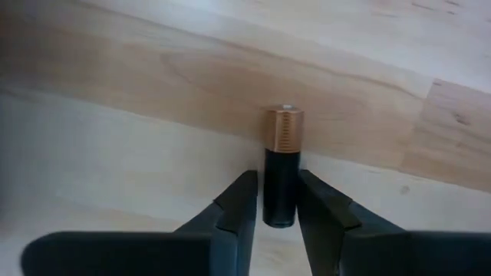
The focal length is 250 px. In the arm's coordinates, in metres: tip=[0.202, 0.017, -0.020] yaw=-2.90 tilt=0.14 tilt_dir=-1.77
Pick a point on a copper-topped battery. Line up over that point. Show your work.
Copper-topped battery: at (281, 165)
Spot straight below the gripper: (273, 183)
Offset right in the picture ≈ 0.000 m
Offset up in the picture ≈ 0.013 m
Picture right, in the arm's axes = (cos(yaw), sin(yaw)) = (cos(-2.90), sin(-2.90)) = (-0.971, -0.239)
Picture up, in the arm's axes = (-sin(yaw), cos(yaw)) = (0.239, -0.971)
Move = offset right × picture right + offset up × picture up = 0.000 × (-0.971, -0.239) + 0.013 × (0.239, -0.971) = (0.003, -0.013) m
New position = tip + move = (0.202, 0.017) + (0.003, -0.013) = (0.205, 0.004) m
Distance to move = √(0.003² + (-0.013)²) = 0.013 m
Already lined up (within 0.02 m)? 0.013 < 0.02, so yes
